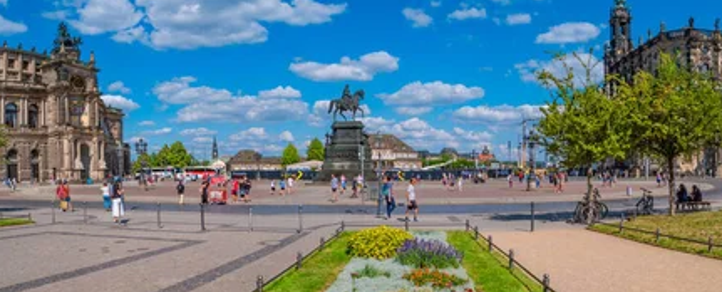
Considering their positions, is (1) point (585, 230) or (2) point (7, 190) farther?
(2) point (7, 190)

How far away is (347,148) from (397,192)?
8.03m

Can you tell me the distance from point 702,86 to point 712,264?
43.2 feet

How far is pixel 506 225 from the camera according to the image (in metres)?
22.2

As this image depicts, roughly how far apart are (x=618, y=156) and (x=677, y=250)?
6914 mm

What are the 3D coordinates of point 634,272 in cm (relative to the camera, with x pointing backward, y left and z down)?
(-1241, -605, 280)

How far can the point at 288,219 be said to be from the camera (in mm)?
25826

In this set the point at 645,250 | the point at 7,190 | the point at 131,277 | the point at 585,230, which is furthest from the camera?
the point at 7,190

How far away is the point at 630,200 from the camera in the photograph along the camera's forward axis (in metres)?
36.3

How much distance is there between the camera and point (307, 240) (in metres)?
18.0

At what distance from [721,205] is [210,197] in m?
30.0

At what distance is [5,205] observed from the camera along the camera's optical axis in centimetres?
3858

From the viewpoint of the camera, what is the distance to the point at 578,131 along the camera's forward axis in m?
22.6

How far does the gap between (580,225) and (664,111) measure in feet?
19.0

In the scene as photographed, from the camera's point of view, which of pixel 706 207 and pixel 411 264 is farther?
pixel 706 207

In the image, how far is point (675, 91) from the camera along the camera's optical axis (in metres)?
24.1

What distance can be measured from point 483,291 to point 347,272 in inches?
123

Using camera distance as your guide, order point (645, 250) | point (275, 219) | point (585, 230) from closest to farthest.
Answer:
point (645, 250)
point (585, 230)
point (275, 219)

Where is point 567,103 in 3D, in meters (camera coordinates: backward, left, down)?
(-23.61, -8.64, -1.79)

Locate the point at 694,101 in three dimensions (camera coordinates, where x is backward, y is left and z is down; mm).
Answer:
(-22477, -13388, -1780)

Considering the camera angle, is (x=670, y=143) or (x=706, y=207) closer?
(x=670, y=143)

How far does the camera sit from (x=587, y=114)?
902 inches

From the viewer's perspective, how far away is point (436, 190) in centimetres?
5109
